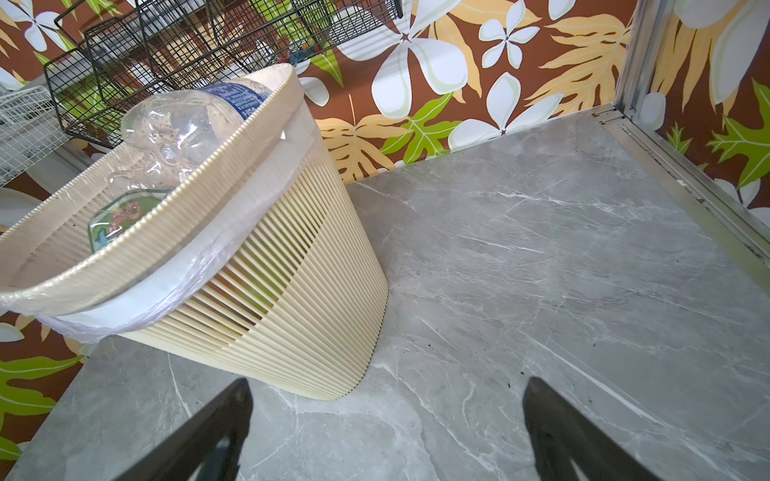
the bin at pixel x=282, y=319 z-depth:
221 mm
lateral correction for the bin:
Left by 81 mm
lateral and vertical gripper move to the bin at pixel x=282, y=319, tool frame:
Left by 81 mm, down by 67 mm
